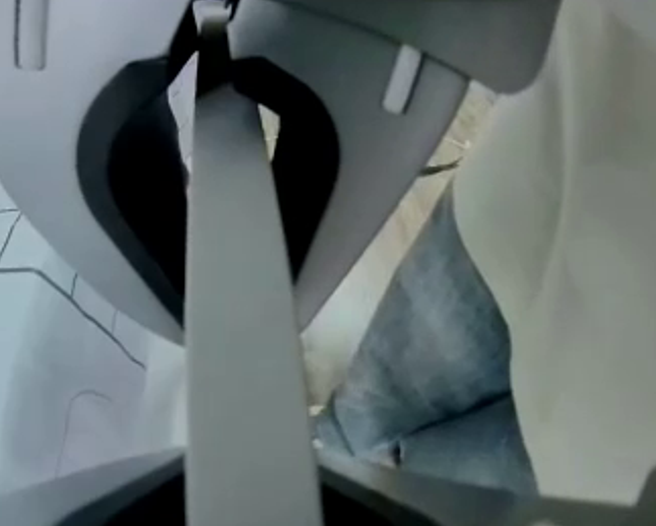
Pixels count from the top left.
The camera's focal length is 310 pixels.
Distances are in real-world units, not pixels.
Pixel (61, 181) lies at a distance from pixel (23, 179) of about 0.01 m.
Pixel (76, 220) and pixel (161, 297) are 0.04 m apart.
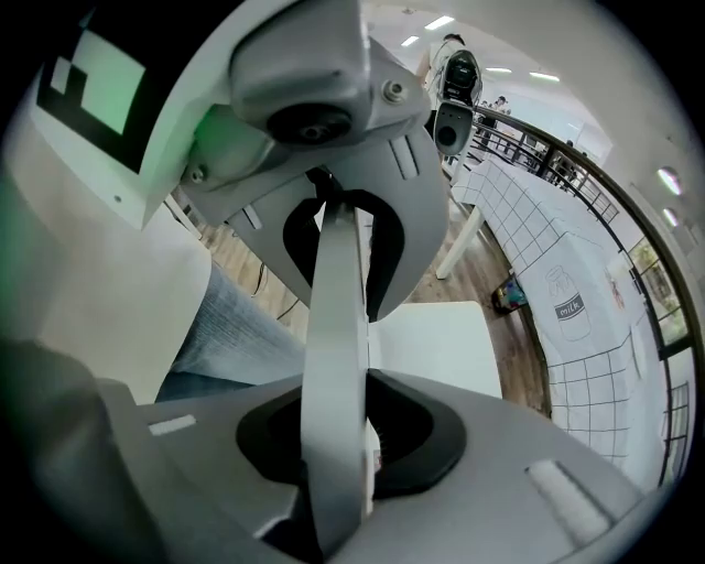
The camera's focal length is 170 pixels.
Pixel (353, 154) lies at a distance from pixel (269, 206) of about 0.05 m.
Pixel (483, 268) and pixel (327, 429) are 1.46 m apart.
